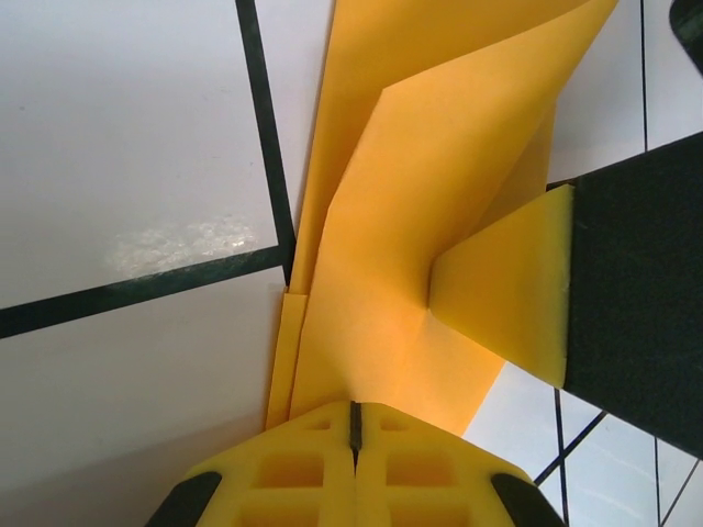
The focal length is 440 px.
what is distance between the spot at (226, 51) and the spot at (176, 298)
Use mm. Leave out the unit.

44

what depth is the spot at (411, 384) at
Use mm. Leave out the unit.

109

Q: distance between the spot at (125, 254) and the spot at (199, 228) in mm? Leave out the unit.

12

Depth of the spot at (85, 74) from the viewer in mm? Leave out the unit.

63

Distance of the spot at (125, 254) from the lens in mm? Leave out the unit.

68

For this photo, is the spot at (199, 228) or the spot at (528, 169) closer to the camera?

spot at (199, 228)

